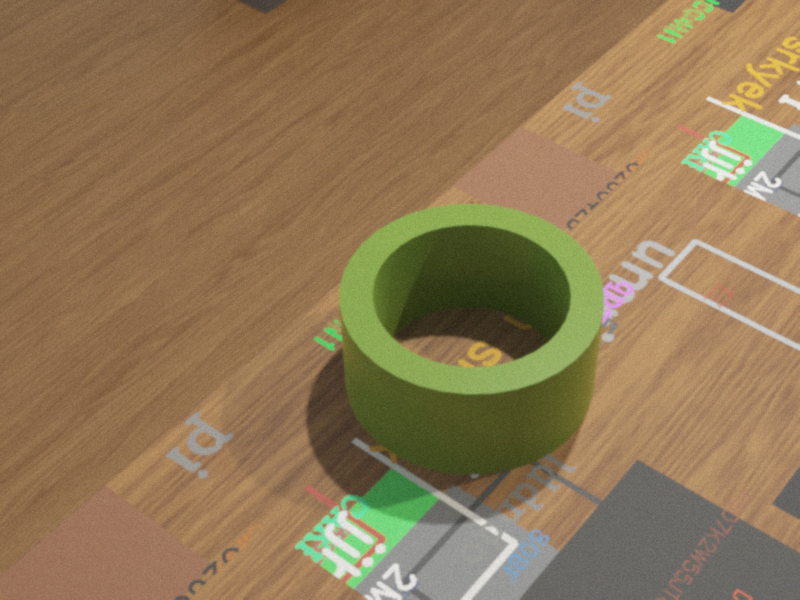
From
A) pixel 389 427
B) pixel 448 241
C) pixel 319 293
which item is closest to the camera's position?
pixel 389 427

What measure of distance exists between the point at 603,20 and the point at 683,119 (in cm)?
162.2

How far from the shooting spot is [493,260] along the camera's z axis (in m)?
0.550

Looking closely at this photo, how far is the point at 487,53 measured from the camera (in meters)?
2.166

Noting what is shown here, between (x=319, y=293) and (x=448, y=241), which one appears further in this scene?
(x=319, y=293)

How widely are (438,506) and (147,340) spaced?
1288 millimetres

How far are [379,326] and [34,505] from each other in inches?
45.94

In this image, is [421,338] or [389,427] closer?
[389,427]

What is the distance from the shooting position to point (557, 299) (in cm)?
53.5

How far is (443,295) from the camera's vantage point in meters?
0.566

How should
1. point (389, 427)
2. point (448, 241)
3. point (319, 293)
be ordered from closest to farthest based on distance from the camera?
1. point (389, 427)
2. point (448, 241)
3. point (319, 293)

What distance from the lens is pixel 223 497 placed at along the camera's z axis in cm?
50.6

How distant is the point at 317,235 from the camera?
187.5 cm

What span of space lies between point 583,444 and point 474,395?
6.6 cm

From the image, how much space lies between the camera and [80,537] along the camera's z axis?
1.625ft

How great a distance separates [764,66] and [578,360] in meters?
0.272

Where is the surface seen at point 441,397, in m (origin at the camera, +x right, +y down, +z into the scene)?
(0.015, 0.035, 0.481)

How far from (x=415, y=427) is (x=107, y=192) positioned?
5.005 ft

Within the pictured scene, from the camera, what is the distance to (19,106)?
209.3 centimetres

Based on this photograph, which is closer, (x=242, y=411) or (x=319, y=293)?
(x=242, y=411)

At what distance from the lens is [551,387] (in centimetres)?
48.7

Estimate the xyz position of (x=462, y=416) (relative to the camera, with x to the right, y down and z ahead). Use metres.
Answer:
(0.023, 0.042, 0.486)

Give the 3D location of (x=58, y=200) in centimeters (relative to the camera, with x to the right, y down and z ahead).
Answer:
(-49.5, -14.4, 193.7)
